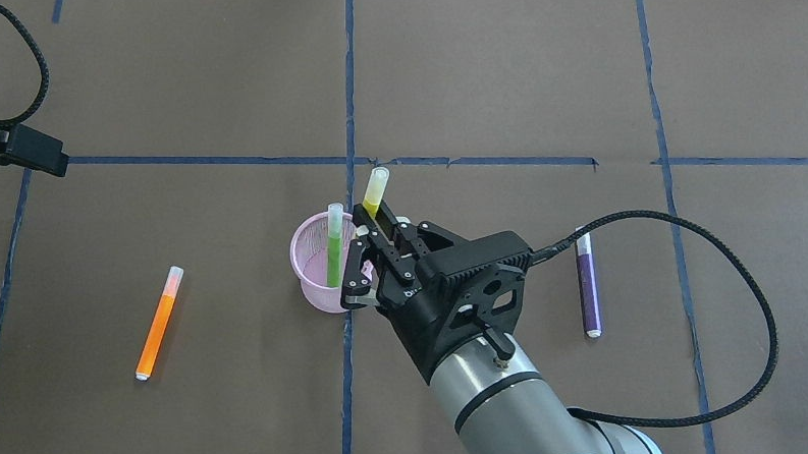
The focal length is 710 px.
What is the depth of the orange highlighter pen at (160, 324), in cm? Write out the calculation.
True size: about 13.7 cm
Edges: (141, 381), (178, 266)
Apparent size = sqrt((178 - 141)^2 + (381 - 266)^2) = 121 px
Distance = focal length * true size / apparent size = 710 * 13.7 / 121 = 80.4 cm
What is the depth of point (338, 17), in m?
0.976
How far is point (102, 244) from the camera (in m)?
0.855
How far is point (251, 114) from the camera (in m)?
0.923
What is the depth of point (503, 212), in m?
0.878
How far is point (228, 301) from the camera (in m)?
0.830
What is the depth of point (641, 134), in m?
0.916
